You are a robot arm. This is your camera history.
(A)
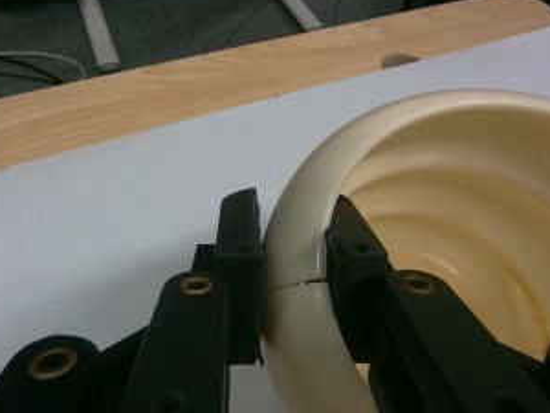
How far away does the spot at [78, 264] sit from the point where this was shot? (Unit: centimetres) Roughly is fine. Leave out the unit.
21
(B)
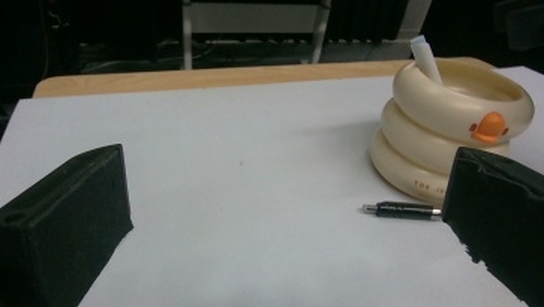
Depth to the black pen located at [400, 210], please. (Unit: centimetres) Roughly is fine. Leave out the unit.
27
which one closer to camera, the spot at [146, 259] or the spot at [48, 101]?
spot at [146, 259]
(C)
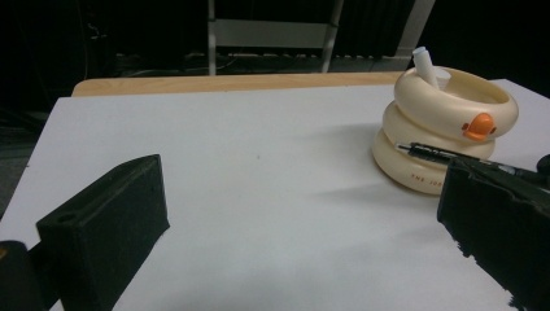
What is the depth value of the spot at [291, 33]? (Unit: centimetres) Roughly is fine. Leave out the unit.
171
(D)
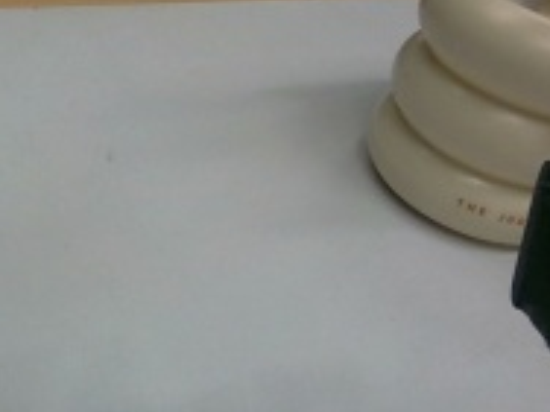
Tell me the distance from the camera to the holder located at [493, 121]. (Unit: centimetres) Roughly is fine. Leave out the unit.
26
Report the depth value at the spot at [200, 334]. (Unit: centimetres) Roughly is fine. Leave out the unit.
22
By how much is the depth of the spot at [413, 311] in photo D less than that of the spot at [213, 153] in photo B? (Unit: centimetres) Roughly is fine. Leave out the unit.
4
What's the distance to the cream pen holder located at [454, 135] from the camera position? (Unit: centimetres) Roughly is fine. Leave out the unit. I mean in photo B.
24
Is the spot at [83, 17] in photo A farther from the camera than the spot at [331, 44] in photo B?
no
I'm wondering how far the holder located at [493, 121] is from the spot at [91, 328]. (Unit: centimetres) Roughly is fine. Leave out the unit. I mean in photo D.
17
